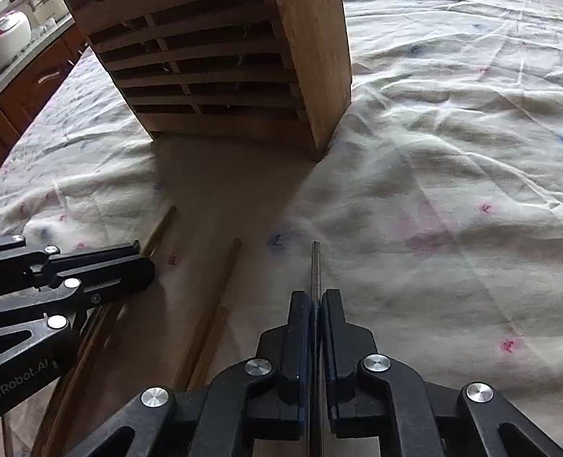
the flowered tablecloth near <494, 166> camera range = 14 cm
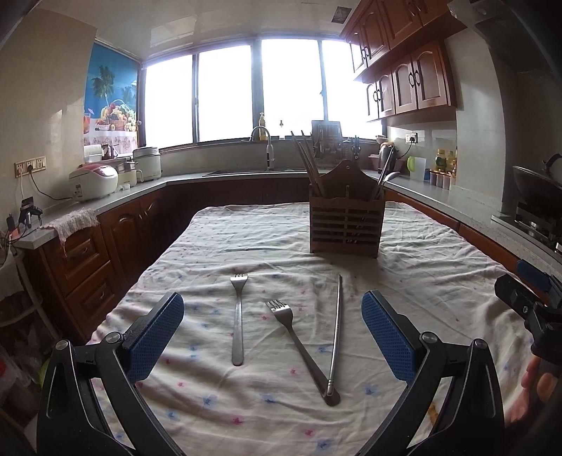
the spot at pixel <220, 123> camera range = 200 cm
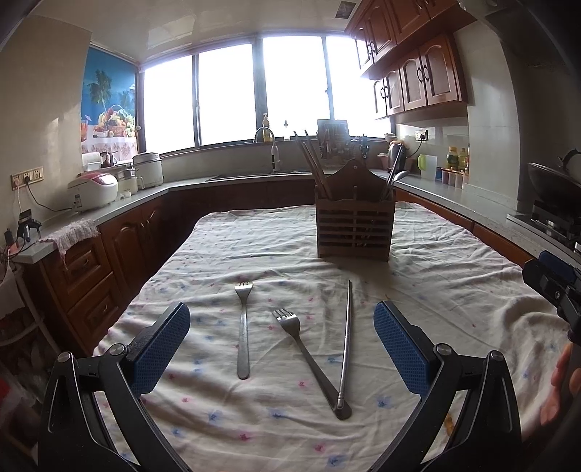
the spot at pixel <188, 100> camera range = 185 cm
